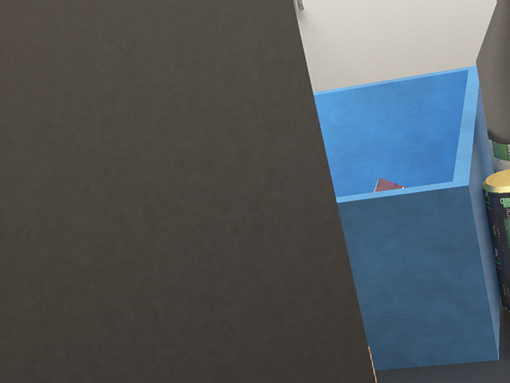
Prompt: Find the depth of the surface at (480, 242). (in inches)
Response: 36.5 inches.

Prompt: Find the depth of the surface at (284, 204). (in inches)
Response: 23.0 inches.

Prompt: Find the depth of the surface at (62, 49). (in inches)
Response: 19.1 inches.

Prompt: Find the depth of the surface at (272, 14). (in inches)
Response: 22.2 inches.

